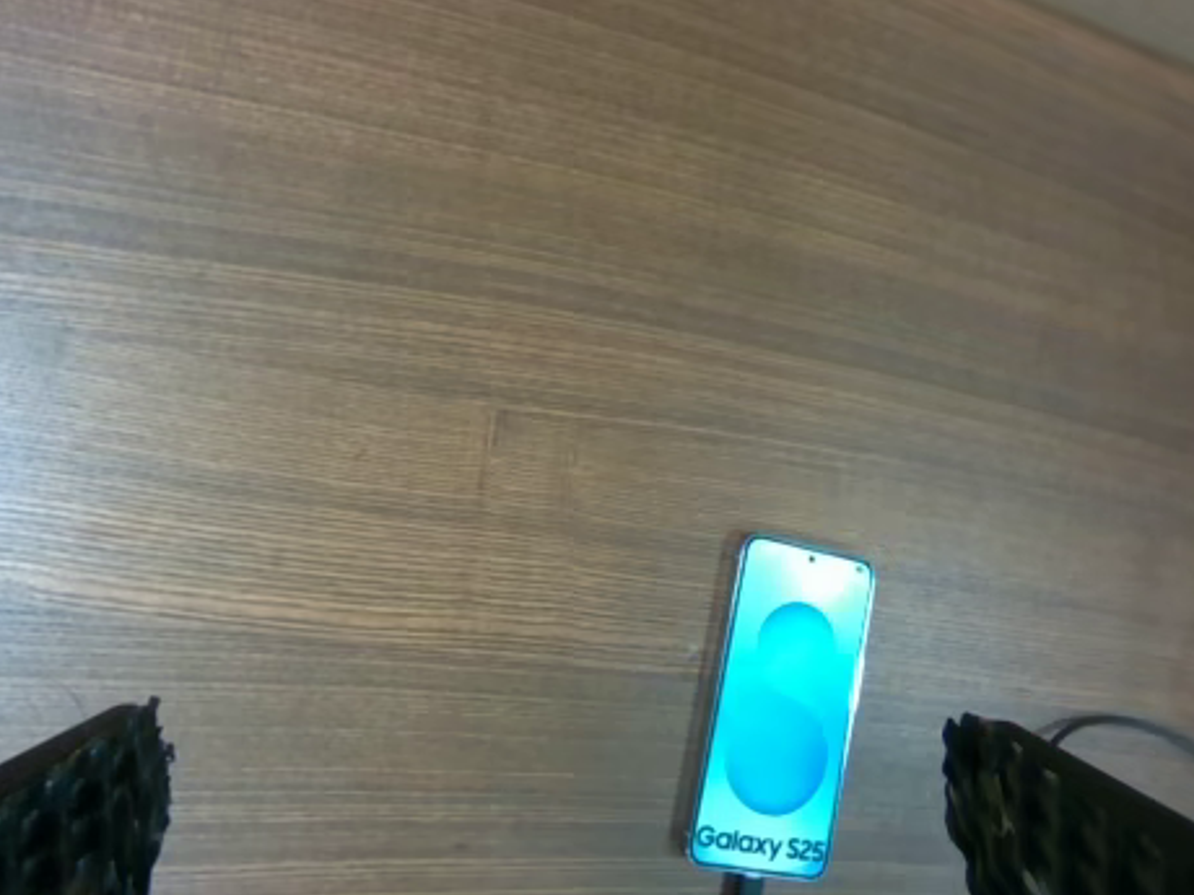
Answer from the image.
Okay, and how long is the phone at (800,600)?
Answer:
14.7 cm
